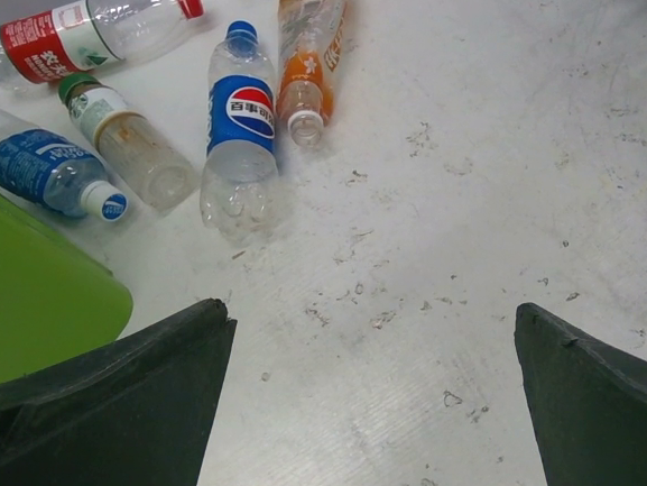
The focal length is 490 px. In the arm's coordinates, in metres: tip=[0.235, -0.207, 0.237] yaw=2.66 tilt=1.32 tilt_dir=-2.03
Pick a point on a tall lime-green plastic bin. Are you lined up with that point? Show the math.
Tall lime-green plastic bin: at (20, 304)
Spot straight below the gripper: (409, 409)
Error right in the image ≈ -0.244 m
Error up in the image ≈ 0.052 m
Image right, in the arm's axes = (cos(yaw), sin(yaw)) = (cos(2.66), sin(2.66)) = (-0.886, 0.463)
Image up, in the arm's axes = (-sin(yaw), cos(yaw)) = (-0.463, -0.886)
Move = error right × image right + error up × image up = -0.244 × (-0.886, 0.463) + 0.052 × (-0.463, -0.886) = (0.192, -0.159) m
New position = tip + move = (0.235, -0.207) + (0.192, -0.159) = (0.427, -0.366) m
Distance to move = √(0.192² + (-0.159)²) = 0.249 m
Lined up (within 0.02 m)? 0.249 ≥ 0.02, so no
